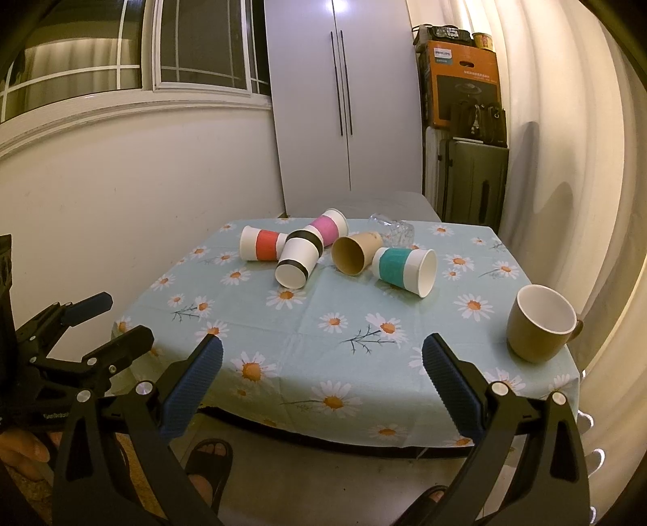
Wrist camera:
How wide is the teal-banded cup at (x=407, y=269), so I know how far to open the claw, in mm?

59 mm

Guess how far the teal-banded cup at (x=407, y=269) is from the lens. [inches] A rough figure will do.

13 in

